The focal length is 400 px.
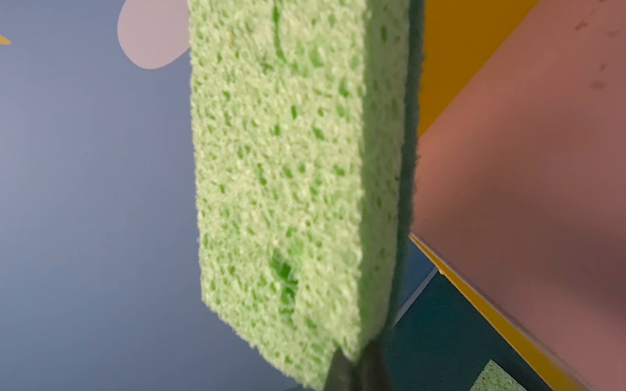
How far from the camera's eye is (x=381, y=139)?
0.247ft

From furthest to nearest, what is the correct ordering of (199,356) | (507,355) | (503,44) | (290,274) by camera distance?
(199,356) → (507,355) → (503,44) → (290,274)

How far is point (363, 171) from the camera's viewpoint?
75 mm

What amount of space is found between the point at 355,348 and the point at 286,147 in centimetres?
4.2

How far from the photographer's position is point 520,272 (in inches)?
4.39

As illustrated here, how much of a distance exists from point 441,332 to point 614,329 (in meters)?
0.569

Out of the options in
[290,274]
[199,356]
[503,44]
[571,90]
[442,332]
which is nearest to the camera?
[290,274]

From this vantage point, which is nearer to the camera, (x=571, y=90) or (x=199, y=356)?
(x=571, y=90)

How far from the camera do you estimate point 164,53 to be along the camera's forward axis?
52.6 cm

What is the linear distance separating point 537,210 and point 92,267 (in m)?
0.607

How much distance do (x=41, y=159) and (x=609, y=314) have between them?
60.6 centimetres

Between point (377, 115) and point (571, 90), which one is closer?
point (377, 115)

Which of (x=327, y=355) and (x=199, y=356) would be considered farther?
(x=199, y=356)

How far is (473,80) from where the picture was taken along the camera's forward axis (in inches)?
7.15

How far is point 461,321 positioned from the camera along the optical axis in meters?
0.604

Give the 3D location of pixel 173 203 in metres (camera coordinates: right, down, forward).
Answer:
(-0.195, 0.005, 0.594)

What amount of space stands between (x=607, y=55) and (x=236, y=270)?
14.4 centimetres

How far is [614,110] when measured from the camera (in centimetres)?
11.6

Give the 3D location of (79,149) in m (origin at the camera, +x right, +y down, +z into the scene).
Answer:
(-0.297, -0.060, 0.540)

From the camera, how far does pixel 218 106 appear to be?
0.105 metres

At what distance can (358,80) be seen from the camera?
7.0cm

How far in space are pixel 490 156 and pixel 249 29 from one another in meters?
0.101

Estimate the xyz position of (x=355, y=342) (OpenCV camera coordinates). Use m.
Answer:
(0.009, 0.027, 0.084)
